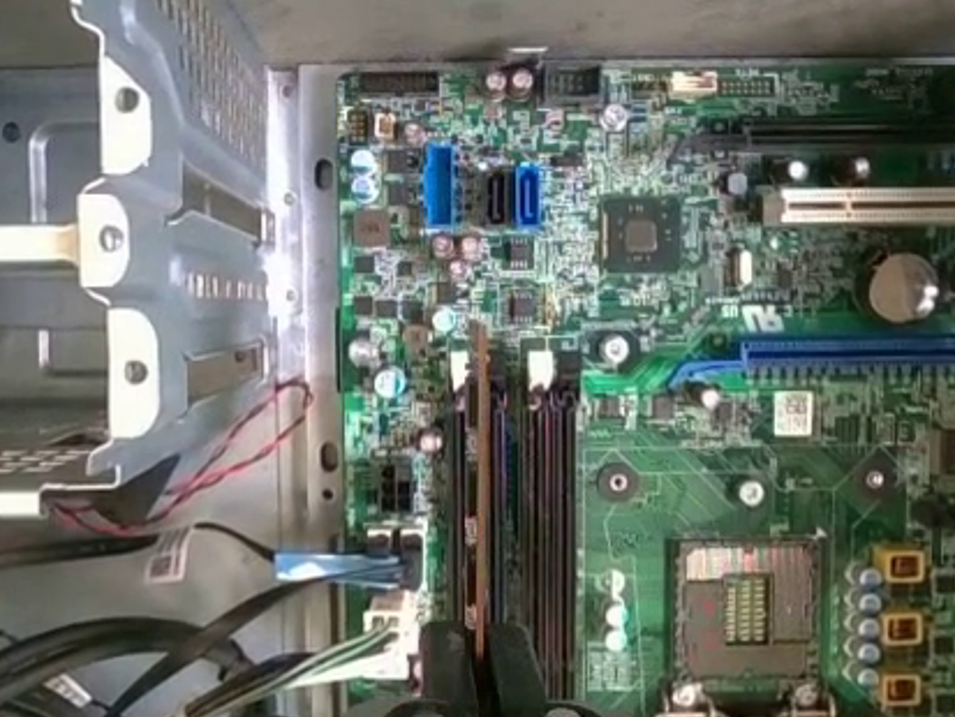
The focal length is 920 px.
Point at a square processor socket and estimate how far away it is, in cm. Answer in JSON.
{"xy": [745, 590], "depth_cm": 26.9}
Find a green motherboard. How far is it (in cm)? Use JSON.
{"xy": [796, 327], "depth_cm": 26.4}
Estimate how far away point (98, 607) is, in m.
0.28
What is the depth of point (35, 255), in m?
0.13
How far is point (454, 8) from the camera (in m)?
0.21
